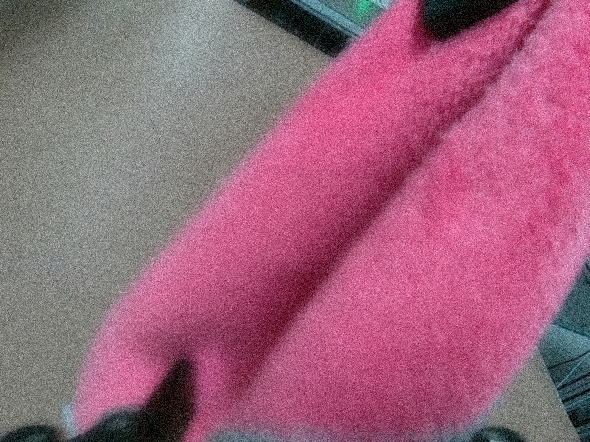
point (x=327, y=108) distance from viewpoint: 11.0 centimeters.
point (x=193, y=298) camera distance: 13.4 centimeters.
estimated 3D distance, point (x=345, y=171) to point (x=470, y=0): 4.6 centimeters.
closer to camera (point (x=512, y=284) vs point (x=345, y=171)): Point (x=512, y=284).
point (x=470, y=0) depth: 8.7 centimeters.
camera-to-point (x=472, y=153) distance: 8.4 centimeters.
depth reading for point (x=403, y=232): 8.9 centimeters.
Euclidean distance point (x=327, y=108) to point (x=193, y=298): 7.2 centimeters.
